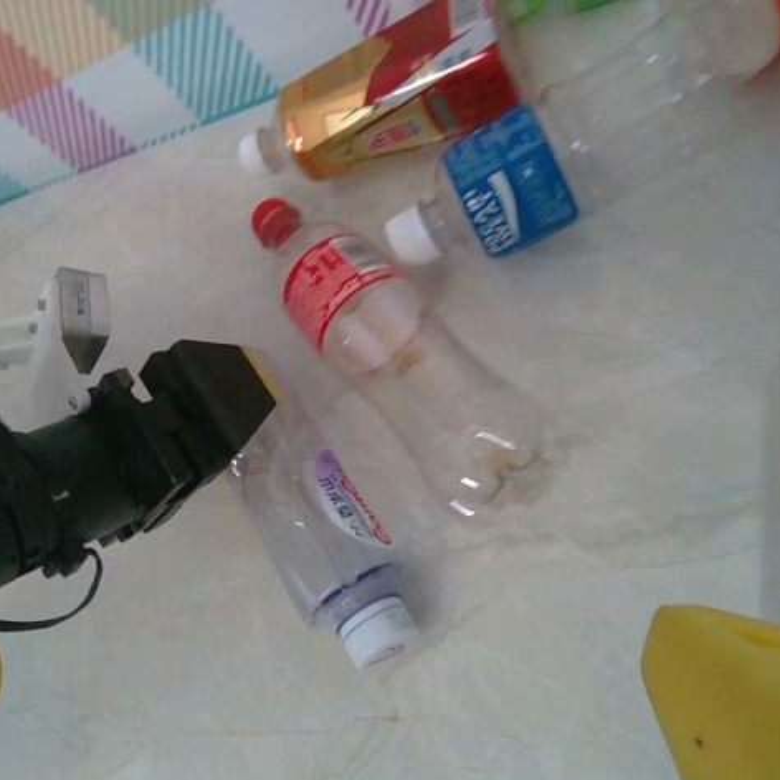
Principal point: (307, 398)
### If the camera's axes are x right, y down, z forward, what are the coordinates of the red label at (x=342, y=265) relative to the camera, in millimeters?
(18, -68, 332)

